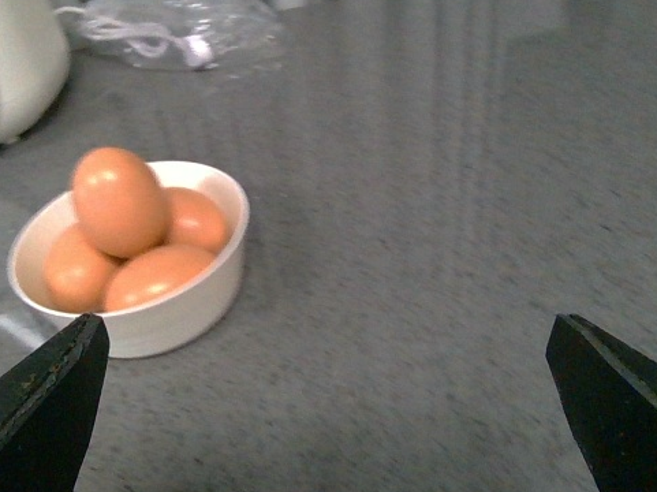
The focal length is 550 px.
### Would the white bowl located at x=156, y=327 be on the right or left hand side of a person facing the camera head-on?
right

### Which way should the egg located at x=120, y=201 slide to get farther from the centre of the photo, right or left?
left

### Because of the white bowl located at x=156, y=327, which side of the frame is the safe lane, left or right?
right

